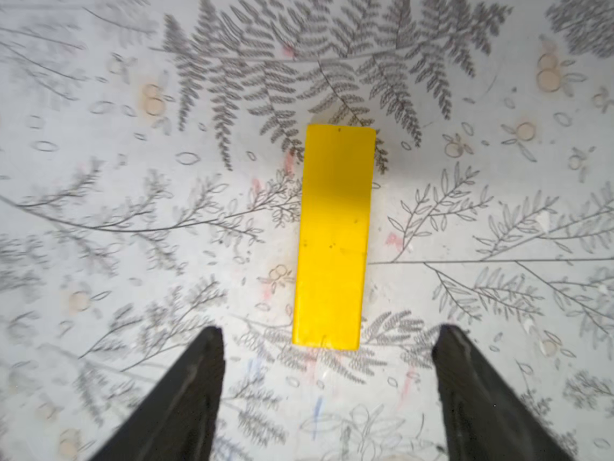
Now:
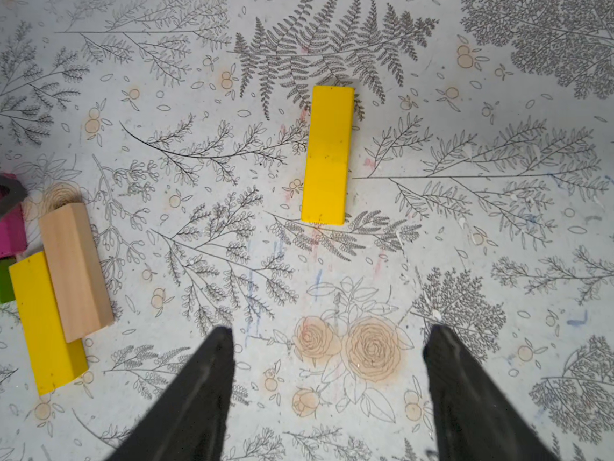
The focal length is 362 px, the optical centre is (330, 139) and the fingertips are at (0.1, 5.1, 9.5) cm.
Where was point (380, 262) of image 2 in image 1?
[408, 383]
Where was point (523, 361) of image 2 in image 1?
out of view
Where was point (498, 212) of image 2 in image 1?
[580, 311]
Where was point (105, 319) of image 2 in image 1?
out of view
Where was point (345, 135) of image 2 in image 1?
[362, 207]
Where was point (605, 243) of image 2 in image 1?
out of view
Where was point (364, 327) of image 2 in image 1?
out of view
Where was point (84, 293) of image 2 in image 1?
out of view
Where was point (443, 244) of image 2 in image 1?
[499, 356]
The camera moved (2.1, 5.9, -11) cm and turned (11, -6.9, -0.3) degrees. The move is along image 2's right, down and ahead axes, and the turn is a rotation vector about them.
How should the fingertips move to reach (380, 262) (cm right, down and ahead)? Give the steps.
In image 1: (408, 383)
Lens distortion: small
Corrected for the turn = (408, 383) rotated by (-11, 6.9, 0.3) degrees = (472, 514)
Shift in y = 514 − 262 = 252 px
Pixels from centre = 514 − 139 = 375 px
Depth = (focal length × move down − pixels from centre × move ahead) / shift = (362 × 5.9 − 375 × (-11)) / 252 = (2135.8 − (-4125)) / 252 = 6260.8 / 252 = 24.8 cm
Right of the camera ≈ 3.4 cm
Down from the camera ≈ 7.8 cm
Offset = (right, down, depth) − fingertips = (3.4, 7.8, 24.8) − (0.1, 5.1, 9.5) = (3.3, 2.7, 15.3) cm
Would closing now pinch that exact spot? no
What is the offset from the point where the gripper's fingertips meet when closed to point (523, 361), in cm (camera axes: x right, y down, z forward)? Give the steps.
In image 1: out of view, so can't triangulate
Depth by eye ≈ 23.5 cm
Right of the camera ≈ 12.6 cm
Down from the camera ≈ 13.4 cm
Offset = (right, down, depth) − fingertips = (12.6, 13.4, 23.5) − (0.1, 5.1, 9.5) = (12.5, 8.3, 14.0) cm
Would closing now pinch that exact spot? no
